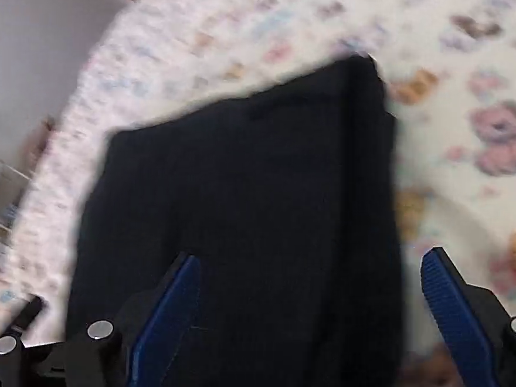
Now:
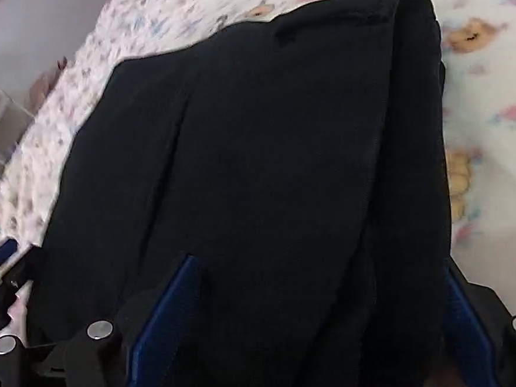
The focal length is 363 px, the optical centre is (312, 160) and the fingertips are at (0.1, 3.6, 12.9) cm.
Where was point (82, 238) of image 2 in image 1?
[96, 299]
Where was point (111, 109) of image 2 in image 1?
[112, 180]
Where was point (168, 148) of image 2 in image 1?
[167, 213]
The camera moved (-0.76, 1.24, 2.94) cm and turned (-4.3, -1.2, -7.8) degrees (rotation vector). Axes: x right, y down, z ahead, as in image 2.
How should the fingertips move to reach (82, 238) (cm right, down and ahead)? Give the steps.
In image 1: (96, 299)
Lens distortion: too large to triangulate
Depth: about 19.1 cm
Right of the camera: about -14.4 cm
Down from the camera: about 4.9 cm
From the fingertips = (right, down, depth) - fingertips = (-14.4, 4.9, 19.1) - (0.1, 3.6, 12.9) = (-14.5, 1.3, 6.2) cm
Between the fingers? no
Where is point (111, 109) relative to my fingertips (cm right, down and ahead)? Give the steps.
In image 1: (112, 180)
Lens distortion: too large to triangulate
Depth: about 23.8 cm
Right of the camera: about -14.9 cm
Down from the camera: about -3.8 cm
From the fingertips = (right, down, depth) - fingertips = (-14.9, -3.8, 23.8) - (0.1, 3.6, 12.9) = (-15.0, -7.4, 10.9) cm
Between the fingers? no
